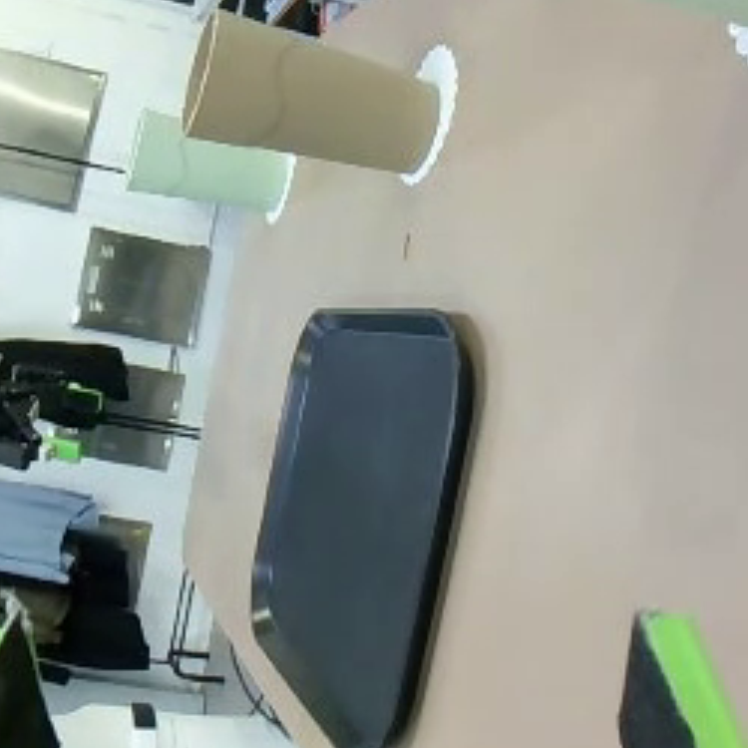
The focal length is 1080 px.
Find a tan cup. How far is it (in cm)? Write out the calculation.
Location: (267, 88)
Edges: (300, 154), (327, 47)
Size in the image = √((327 − 300)² + (154 − 47)²) = 110 px
Real size ≈ 7.1 cm
Distance from the camera = focal length × real size ÷ size in the image = 1080 × 7.1 ÷ 110 = 69.7 cm
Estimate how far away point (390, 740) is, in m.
0.559
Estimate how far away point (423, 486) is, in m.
0.598
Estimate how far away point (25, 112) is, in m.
4.360
